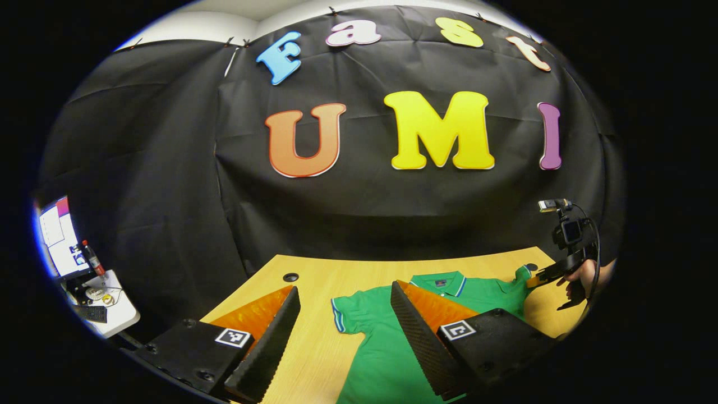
[INFO] farthest of the point at <428, 154> and the point at <358, 310>: The point at <428, 154>
[INFO] the point at <303, 184> depth from viewpoint: 0.55 m
[INFO] closer one (the point at <272, 248>, the point at <458, 232>): The point at <458, 232>
